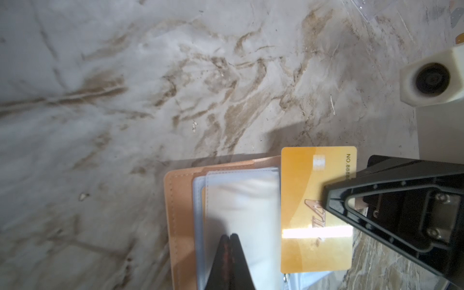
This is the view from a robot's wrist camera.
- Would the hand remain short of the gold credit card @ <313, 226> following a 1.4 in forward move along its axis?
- No.
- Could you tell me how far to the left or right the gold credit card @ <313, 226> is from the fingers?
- Right: 2.4 in.
